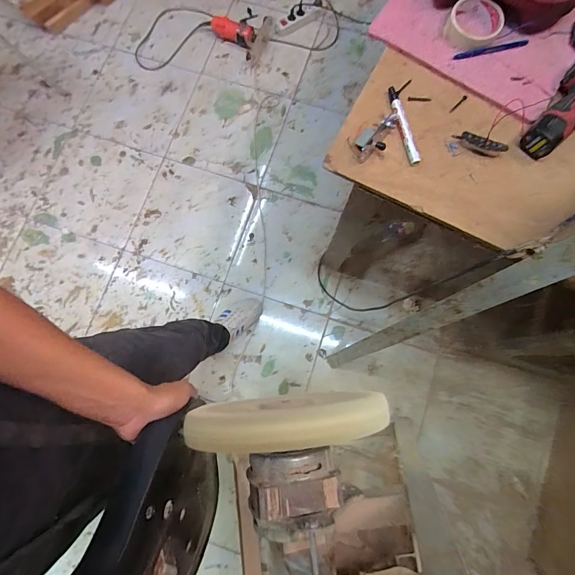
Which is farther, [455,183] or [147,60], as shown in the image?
[147,60]

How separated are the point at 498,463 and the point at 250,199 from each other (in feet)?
4.02

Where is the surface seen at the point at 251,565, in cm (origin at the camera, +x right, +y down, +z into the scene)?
(-9.9, 75.7, 94.2)

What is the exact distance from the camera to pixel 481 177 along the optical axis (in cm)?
56.1

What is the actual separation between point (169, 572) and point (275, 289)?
881 mm

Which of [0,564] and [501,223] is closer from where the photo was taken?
[0,564]

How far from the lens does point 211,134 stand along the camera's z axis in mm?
1353

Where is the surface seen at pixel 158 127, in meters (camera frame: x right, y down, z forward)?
(-0.504, -0.626, 1.358)

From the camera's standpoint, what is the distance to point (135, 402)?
1.359ft

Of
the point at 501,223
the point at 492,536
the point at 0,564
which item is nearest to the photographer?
the point at 0,564

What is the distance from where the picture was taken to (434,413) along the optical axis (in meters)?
1.16

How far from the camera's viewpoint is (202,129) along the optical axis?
1.36m

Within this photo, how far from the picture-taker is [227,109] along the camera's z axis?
1.36 m

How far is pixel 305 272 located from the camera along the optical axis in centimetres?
125.9

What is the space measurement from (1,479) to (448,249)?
4.076 feet

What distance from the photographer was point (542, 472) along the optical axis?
1.11 metres

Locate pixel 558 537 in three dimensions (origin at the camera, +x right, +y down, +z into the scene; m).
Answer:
(0.743, 0.685, 0.950)

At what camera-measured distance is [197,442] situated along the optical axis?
0.38m

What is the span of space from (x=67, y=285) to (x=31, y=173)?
0.47m

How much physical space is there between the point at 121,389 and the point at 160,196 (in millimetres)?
1056

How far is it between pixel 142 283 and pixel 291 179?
0.67 metres

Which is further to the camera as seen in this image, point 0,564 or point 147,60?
point 147,60

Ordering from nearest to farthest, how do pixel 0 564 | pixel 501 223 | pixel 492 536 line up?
pixel 0 564 → pixel 501 223 → pixel 492 536
